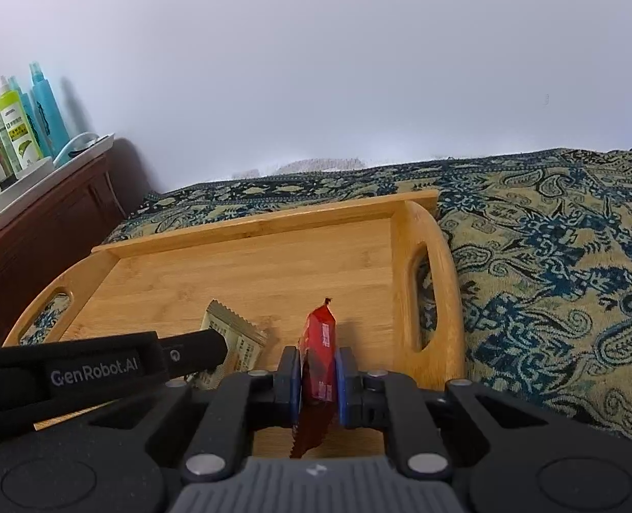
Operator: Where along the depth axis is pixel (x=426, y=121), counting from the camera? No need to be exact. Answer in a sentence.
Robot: The z-distance from the camera to pixel (x=426, y=121) is 48 cm.
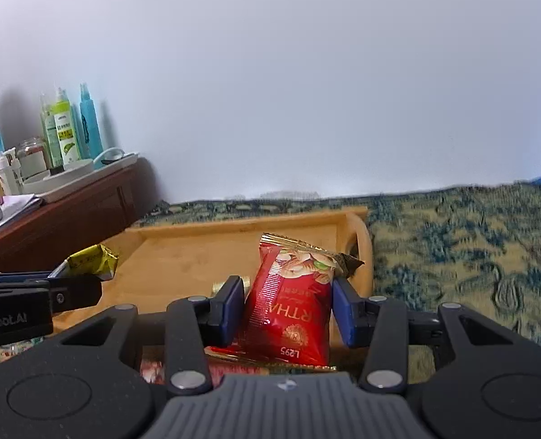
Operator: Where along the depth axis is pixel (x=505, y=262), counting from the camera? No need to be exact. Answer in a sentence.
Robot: The z-distance from the camera to pixel (x=505, y=262) is 30 cm.
